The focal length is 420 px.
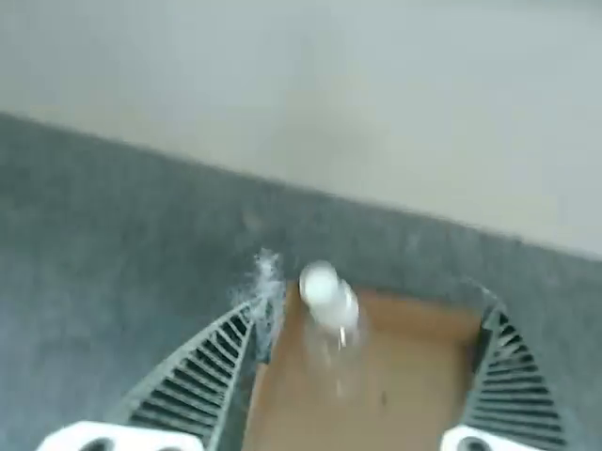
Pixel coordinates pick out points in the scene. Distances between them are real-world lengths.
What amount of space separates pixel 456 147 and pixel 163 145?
1.001 feet

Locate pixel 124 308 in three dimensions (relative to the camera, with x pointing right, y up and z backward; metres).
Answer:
(-0.153, -0.068, -0.349)

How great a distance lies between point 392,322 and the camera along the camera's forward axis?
0.33m

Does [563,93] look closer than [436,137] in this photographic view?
Yes

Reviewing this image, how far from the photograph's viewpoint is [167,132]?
442 mm

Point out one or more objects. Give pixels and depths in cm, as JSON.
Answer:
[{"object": "box", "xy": [386, 385], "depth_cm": 30.2}]

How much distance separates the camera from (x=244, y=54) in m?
0.33

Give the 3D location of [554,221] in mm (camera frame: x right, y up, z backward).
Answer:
(201, 4, -352)

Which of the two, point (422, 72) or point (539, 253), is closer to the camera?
point (422, 72)

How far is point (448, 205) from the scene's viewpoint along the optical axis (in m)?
0.38

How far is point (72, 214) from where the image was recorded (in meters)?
0.41

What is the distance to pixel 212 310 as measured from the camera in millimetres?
344

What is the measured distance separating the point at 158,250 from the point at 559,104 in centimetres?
33.1

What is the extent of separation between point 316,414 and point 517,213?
0.23 metres

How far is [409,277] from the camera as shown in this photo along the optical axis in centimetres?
35.4

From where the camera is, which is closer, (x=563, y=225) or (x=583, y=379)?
(x=583, y=379)

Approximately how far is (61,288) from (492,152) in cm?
36.9

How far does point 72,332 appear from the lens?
1.111ft
